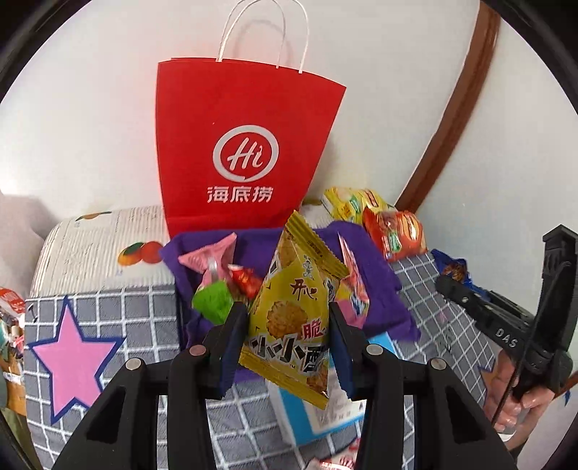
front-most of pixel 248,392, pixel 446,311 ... pixel 248,392
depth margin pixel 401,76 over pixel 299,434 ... 169 mm
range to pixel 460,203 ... 504 mm
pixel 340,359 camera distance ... 81 mm
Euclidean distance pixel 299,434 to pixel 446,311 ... 411 mm
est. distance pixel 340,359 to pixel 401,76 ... 549 mm
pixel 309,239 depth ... 109 mm
